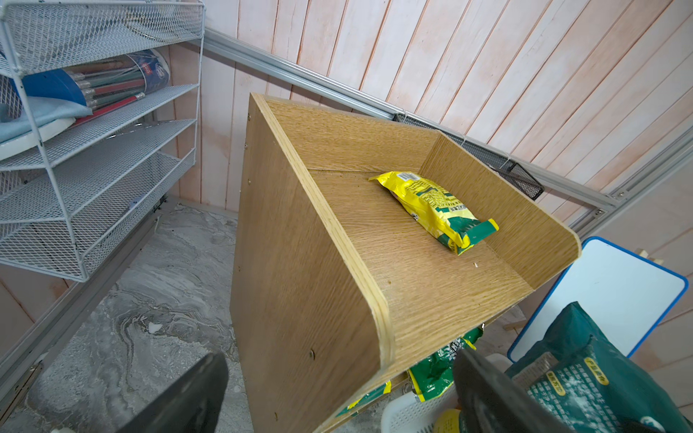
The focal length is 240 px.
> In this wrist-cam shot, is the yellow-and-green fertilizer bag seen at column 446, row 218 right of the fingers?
yes
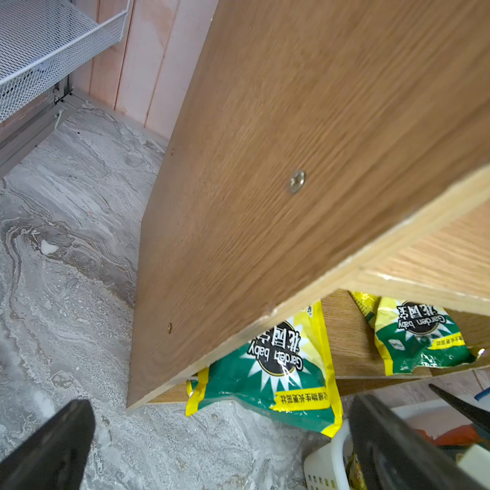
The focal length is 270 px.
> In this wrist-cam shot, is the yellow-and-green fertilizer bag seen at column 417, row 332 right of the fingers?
yes
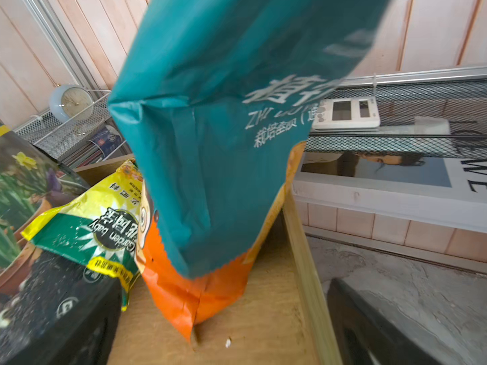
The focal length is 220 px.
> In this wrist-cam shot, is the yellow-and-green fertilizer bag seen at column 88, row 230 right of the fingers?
no
